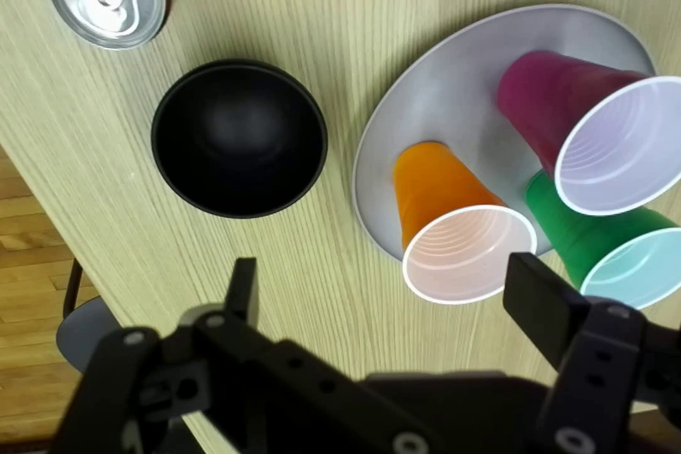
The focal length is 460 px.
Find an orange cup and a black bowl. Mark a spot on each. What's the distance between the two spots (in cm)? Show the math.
Orange cup: at (442, 190), depth ≈ 32.4 cm
Black bowl: at (239, 139), depth ≈ 36.8 cm
Offset across the image ≈ 15.5 cm
Depth offset = 36.8 - 32.4 = 4.4 cm
Distance = √(offset across the image² + depth offset²) = √(15.5² + 4.4²) = 16.1 cm
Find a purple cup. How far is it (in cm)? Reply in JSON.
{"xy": [550, 107], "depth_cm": 29.8}
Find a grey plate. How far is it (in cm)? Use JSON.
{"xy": [386, 170], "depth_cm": 41.1}
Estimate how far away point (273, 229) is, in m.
0.45
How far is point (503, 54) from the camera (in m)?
0.36
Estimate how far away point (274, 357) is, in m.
0.09
